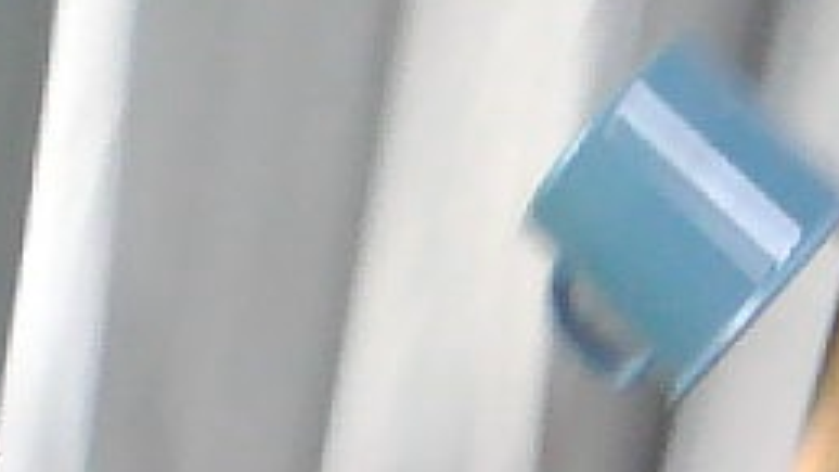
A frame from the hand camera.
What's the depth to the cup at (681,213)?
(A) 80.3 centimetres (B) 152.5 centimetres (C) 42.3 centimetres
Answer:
C
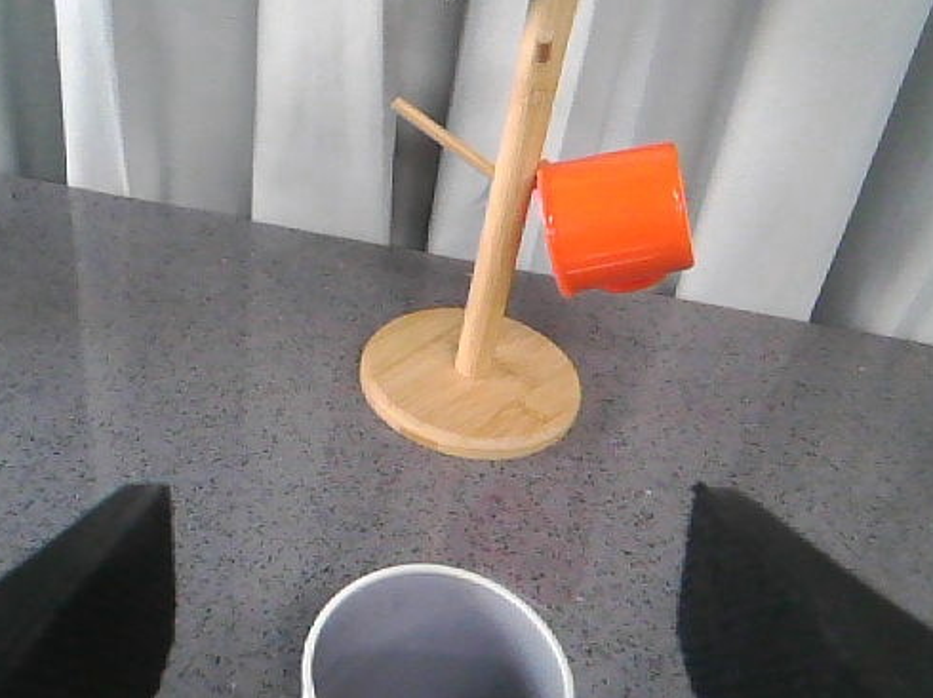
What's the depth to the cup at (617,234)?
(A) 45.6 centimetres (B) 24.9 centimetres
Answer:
A
